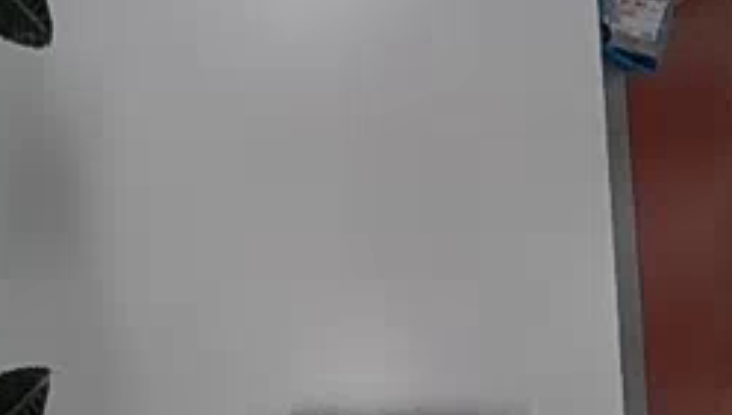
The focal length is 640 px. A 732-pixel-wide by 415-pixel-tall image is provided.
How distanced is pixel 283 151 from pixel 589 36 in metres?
0.26

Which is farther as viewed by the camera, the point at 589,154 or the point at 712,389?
the point at 712,389

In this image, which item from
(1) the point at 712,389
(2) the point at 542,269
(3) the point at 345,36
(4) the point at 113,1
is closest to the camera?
(4) the point at 113,1

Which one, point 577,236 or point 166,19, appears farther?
point 577,236

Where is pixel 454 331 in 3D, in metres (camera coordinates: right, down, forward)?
(0.049, 0.070, 0.366)

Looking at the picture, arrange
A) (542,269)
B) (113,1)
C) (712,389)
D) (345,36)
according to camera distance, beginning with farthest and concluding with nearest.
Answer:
1. (712,389)
2. (542,269)
3. (345,36)
4. (113,1)

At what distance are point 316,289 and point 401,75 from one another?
12.1cm

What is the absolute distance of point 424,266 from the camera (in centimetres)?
35.1

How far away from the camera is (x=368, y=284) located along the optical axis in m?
0.33

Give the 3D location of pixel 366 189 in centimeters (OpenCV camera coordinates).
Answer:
(-0.1, -0.9, 32.3)

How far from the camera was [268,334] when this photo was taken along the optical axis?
0.942ft

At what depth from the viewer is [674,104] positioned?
7.511 ft

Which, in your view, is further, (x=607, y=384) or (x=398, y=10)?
(x=607, y=384)

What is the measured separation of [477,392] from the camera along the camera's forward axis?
0.38m

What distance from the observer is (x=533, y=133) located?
40.9 centimetres

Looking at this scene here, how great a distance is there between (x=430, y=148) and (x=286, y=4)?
0.368 ft

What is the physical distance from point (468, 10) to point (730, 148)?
259.3cm

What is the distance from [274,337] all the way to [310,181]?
7.4 cm

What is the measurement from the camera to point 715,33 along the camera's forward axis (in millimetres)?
2493

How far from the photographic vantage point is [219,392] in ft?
0.89

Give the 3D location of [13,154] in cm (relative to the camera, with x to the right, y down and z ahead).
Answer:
(-12.7, -1.9, 21.7)

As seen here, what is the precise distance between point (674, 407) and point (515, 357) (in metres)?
2.22

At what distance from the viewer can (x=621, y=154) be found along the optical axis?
206.8cm
